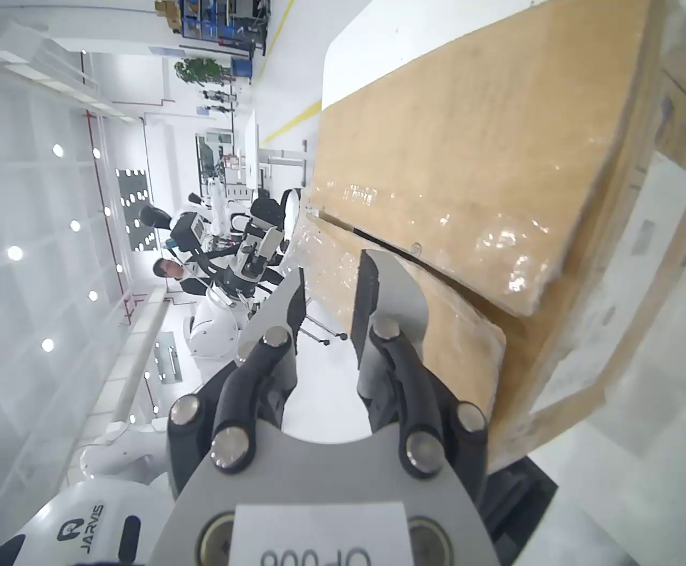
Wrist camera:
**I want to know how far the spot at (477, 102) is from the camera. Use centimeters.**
Around 11.0cm.

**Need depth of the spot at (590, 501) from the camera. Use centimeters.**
Roughly 19.7cm.

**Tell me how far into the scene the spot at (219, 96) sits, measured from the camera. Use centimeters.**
Roughly 525.6cm from the viewpoint.

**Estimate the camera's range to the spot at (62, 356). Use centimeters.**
It's roughly 400.4cm from the lens.

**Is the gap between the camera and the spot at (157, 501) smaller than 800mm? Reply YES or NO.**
YES

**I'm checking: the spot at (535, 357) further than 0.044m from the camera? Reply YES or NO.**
YES

